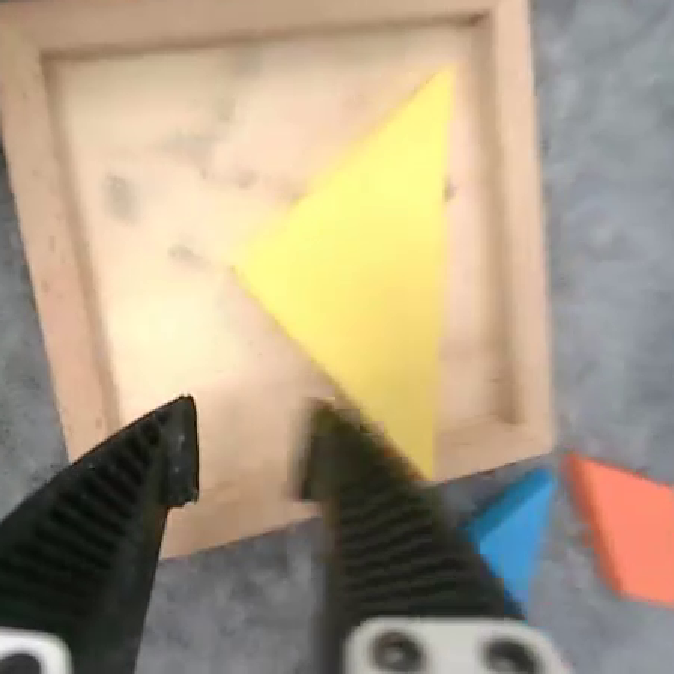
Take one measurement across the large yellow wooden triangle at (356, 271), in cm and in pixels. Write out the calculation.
Real size ≈ 5.2 cm
Endpoints: (233, 267), (444, 275)
Size in the image = sqrt((444 - 233)^2 + (275 - 267)^2) = 211 px
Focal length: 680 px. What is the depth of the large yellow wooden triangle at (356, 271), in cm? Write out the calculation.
Distance = focal length * real size / size in the image = 680 * 5.2 / 211 = 16.8 cm
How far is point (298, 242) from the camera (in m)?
0.15
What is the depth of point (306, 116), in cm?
15.6
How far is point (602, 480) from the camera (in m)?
0.18
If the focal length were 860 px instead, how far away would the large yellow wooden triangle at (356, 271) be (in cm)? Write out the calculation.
Distance = focal length * real size / size in the image = 860 * 5.2 / 211 = 21.2 cm
